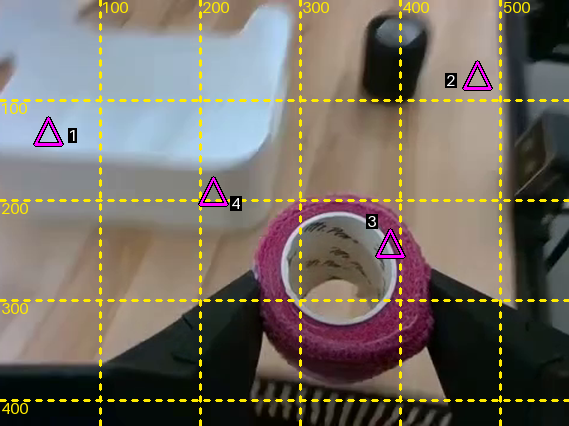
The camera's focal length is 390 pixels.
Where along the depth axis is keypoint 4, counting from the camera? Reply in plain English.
Close to 0.203 metres.
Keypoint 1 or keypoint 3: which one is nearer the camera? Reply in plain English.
Keypoint 3.
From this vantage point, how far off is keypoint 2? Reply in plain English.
Keypoint 2 sits about 0.323 metres away.
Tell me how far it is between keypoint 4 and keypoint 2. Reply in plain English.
Approximately 0.261 metres.
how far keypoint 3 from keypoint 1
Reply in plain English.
It comes to 0.304 metres.
